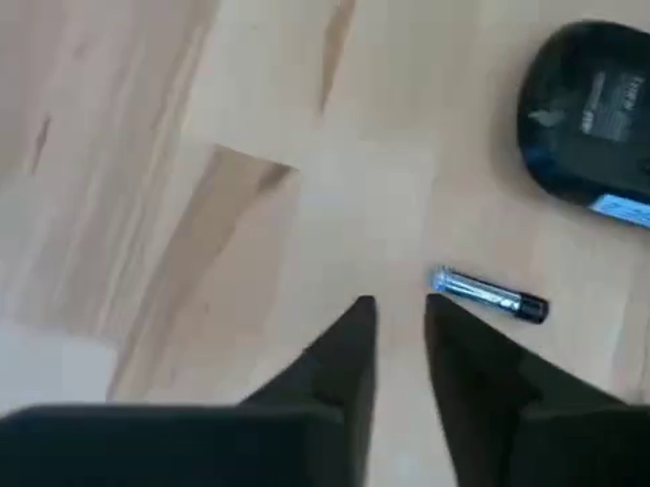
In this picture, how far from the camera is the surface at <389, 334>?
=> About 16 cm
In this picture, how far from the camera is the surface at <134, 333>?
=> About 15 cm
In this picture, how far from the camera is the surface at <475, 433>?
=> About 7 cm
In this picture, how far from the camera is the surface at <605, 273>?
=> About 16 cm
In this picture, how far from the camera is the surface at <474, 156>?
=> About 16 cm
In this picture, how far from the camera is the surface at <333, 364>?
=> About 7 cm
